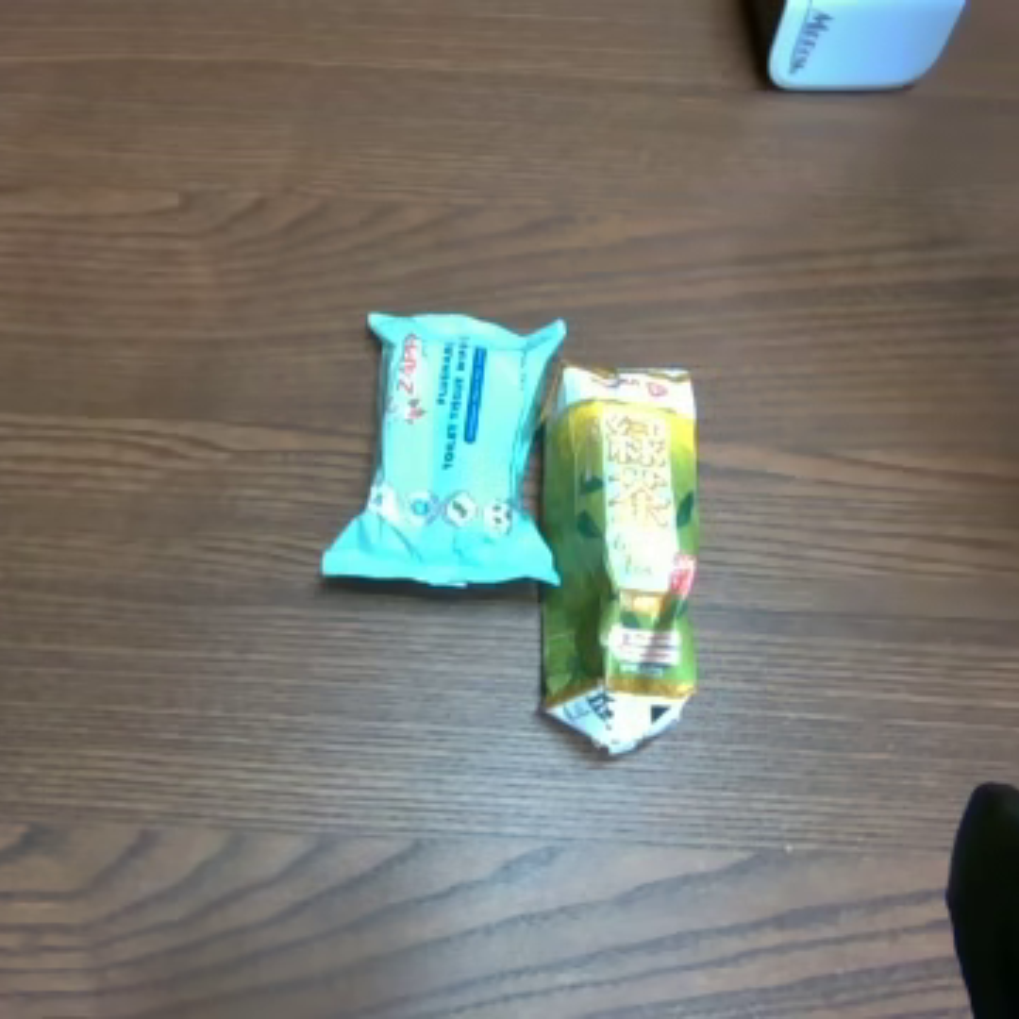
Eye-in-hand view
The estimated width of the green packet is 5.1 cm.
The longest side of the green packet is approximately 14.0 cm.
